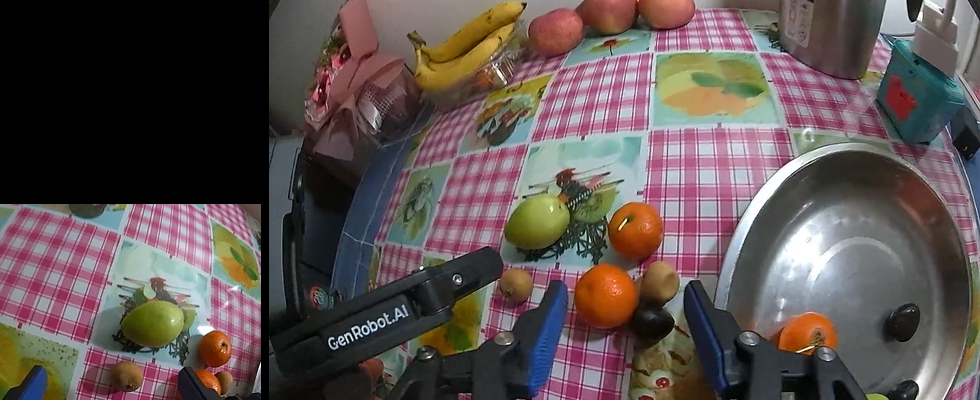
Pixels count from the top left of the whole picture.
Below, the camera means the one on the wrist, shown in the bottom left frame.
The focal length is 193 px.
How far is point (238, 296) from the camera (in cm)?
22.7
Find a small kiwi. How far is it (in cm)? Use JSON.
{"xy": [126, 376], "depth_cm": 14.2}
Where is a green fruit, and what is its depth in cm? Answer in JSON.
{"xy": [152, 324], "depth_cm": 14.8}
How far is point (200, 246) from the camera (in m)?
0.23
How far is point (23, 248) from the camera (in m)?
0.17
